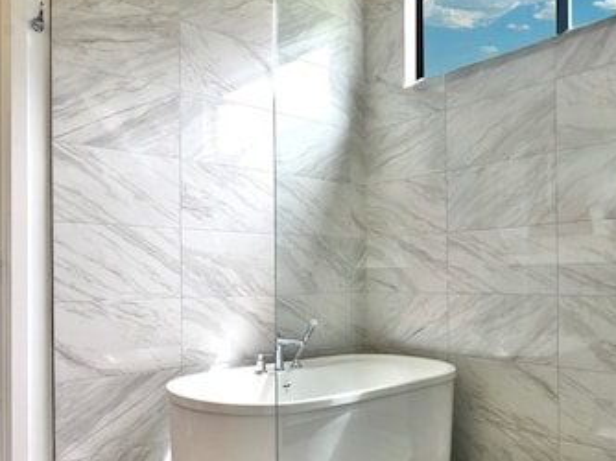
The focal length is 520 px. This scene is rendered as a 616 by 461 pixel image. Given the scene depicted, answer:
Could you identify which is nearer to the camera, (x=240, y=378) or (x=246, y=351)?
(x=240, y=378)

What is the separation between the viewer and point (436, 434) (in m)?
1.85

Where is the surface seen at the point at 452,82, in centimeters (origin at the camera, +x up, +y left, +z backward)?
(56, -55, -212)

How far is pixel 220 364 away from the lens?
226cm

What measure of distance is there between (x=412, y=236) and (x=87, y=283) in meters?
1.27

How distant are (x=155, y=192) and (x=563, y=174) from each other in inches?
60.6

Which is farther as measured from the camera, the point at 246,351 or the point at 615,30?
the point at 246,351

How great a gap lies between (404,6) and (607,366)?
4.91 feet

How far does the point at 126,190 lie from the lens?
6.83ft

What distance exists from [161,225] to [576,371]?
1648mm

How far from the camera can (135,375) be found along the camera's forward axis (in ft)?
6.63

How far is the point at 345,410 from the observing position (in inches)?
63.2

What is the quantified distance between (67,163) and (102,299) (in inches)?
20.8

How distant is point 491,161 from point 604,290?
601mm

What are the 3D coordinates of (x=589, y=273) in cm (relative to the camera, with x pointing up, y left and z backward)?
(-16, -95, -181)

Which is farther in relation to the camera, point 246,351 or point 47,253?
point 246,351

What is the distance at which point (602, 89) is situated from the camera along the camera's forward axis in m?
1.87

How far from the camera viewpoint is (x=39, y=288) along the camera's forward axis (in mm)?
1858

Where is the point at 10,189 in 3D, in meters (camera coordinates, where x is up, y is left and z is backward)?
(0.14, 1.06, -1.83)

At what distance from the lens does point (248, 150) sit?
8.11 ft

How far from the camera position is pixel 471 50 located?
2100 mm
